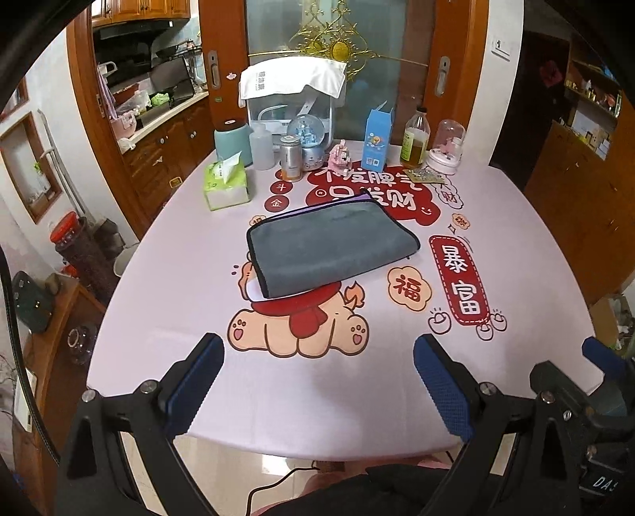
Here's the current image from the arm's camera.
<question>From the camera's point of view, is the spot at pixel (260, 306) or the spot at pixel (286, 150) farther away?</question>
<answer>spot at pixel (286, 150)</answer>
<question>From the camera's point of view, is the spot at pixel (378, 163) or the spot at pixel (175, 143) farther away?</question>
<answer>spot at pixel (175, 143)</answer>
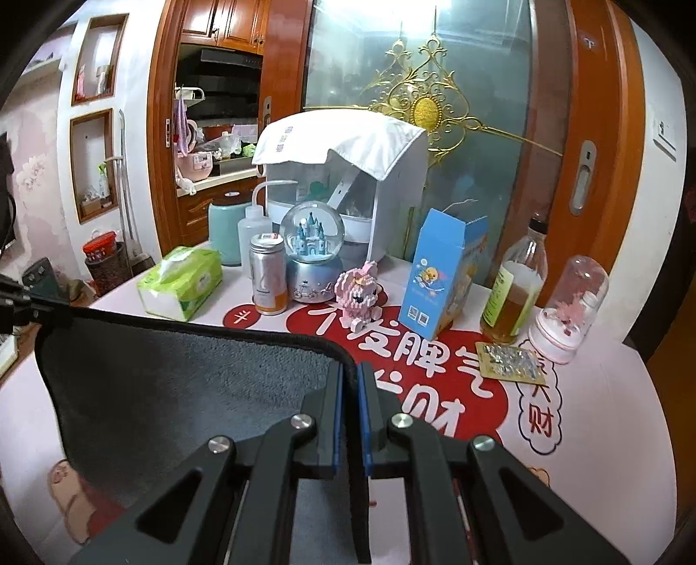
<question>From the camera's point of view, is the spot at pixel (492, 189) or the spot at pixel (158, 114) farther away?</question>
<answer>spot at pixel (158, 114)</answer>
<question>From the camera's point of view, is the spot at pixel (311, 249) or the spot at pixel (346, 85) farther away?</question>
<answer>spot at pixel (346, 85)</answer>
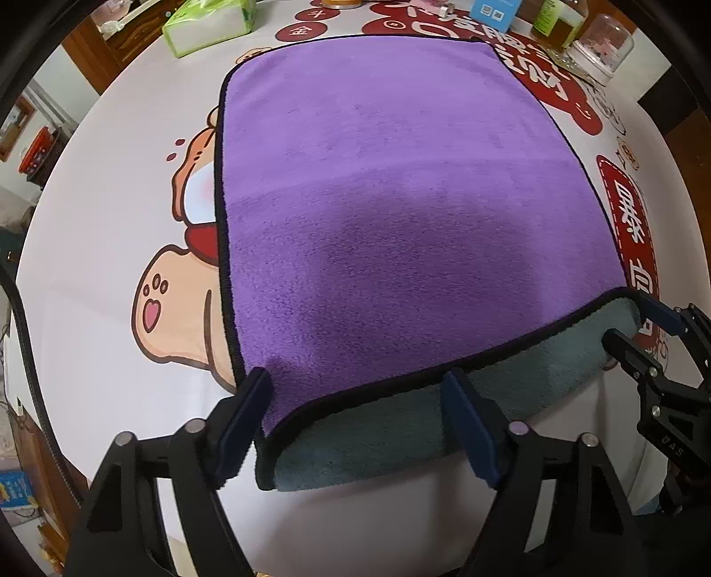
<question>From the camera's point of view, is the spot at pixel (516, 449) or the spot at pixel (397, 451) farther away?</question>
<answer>spot at pixel (397, 451)</answer>
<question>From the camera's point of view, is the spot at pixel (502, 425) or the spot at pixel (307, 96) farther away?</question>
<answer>spot at pixel (307, 96)</answer>
